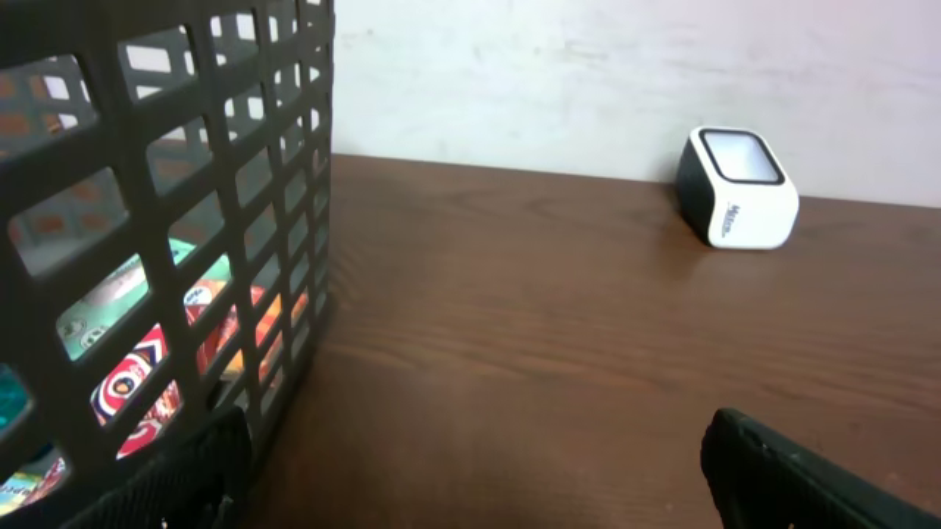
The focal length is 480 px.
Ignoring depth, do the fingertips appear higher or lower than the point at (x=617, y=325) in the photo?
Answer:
Lower.
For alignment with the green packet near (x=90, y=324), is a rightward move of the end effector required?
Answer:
No.
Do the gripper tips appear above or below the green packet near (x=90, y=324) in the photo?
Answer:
Below.
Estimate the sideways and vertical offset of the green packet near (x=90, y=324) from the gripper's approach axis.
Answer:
8.2 in left; 2.7 in down.
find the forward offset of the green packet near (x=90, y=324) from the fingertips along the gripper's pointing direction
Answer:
5.7 in.
